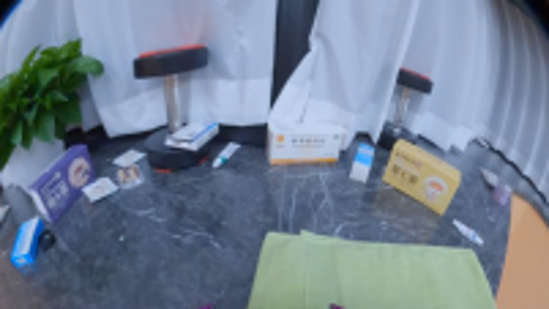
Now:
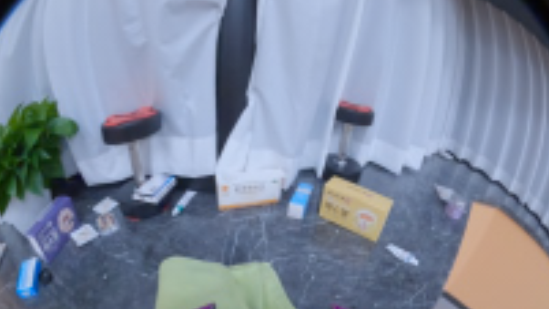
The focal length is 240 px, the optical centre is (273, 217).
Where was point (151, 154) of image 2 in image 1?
[190, 99]
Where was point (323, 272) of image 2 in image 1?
[398, 242]
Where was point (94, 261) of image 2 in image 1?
[109, 219]
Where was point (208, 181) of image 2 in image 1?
[258, 132]
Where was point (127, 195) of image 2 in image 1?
[157, 142]
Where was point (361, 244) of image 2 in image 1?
[429, 216]
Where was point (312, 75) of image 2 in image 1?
[381, 29]
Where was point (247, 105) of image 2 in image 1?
[309, 50]
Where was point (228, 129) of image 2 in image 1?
[286, 74]
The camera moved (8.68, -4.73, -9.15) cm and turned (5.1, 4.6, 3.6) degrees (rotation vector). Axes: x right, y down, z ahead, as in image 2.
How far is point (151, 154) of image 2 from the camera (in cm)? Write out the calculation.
Same point in image 1: (190, 99)
Lens distortion: too large to triangulate
Depth by eye ~ 59.7 cm
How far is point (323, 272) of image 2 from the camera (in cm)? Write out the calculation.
Same point in image 1: (398, 242)
Lens distortion: too large to triangulate
Depth by eye ~ 48.0 cm
